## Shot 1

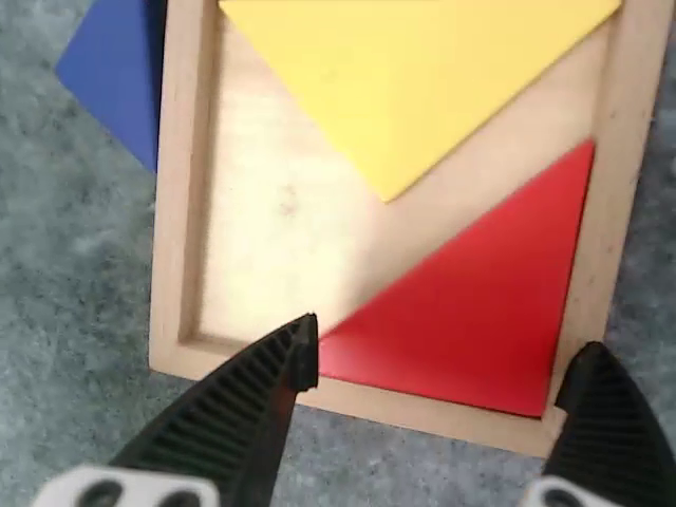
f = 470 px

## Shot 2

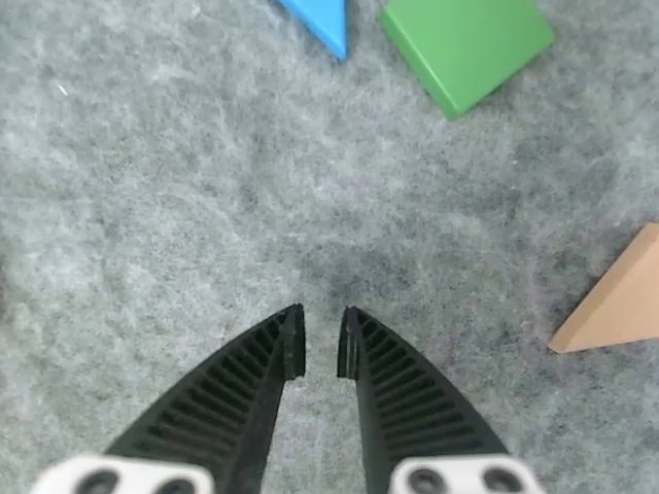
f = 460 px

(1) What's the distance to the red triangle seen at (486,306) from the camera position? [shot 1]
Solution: From the lens, the red triangle seen at (486,306) is about 4.7 inches away.
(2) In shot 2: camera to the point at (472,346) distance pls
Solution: The depth of the point at (472,346) is 5.7 inches.
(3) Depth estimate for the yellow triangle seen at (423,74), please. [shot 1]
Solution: The camera sees the yellow triangle seen at (423,74) at a depth of 4.5 inches.
